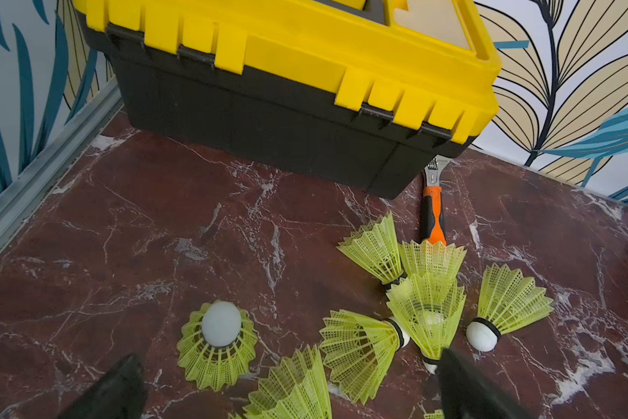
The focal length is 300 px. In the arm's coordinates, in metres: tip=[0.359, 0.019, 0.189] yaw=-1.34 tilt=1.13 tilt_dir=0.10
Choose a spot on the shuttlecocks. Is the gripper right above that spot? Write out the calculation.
Shuttlecocks: at (218, 346)
Spot straight below the gripper: (227, 406)
Offset right in the image ≈ -0.016 m
Offset up in the image ≈ 0.026 m
Image right, in the arm's axes = (cos(yaw), sin(yaw)) = (cos(-1.34), sin(-1.34)) = (0.229, -0.973)
Image up, in the arm's axes = (-sin(yaw), cos(yaw)) = (0.973, 0.229)
Move = offset right * image right + offset up * image up = -0.016 * (0.229, -0.973) + 0.026 * (0.973, 0.229) = (0.022, 0.022) m
Goal = tip + move = (0.359, 0.019) + (0.022, 0.022) = (0.381, 0.041) m
Distance to move = sqrt(0.022^2 + 0.022^2) = 0.031 m
Lined up (within 0.02 m)? 0.031 >= 0.02, so no
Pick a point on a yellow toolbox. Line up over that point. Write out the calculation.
Yellow toolbox: at (281, 43)
Spot straight below the gripper: (227, 406)
Offset right in the image ≈ -0.004 m
Offset up in the image ≈ 0.206 m
Image right, in the arm's axes = (cos(yaw), sin(yaw)) = (cos(-1.34), sin(-1.34)) = (0.229, -0.973)
Image up, in the arm's axes = (-sin(yaw), cos(yaw)) = (0.973, 0.229)
Move = offset right * image right + offset up * image up = -0.004 * (0.229, -0.973) + 0.206 * (0.973, 0.229) = (0.200, 0.051) m
Goal = tip + move = (0.359, 0.019) + (0.200, 0.051) = (0.559, 0.070) m
Distance to move = sqrt(0.200^2 + 0.051^2) = 0.206 m
Lined up already (within 0.02 m)? 0.206 >= 0.02, so no
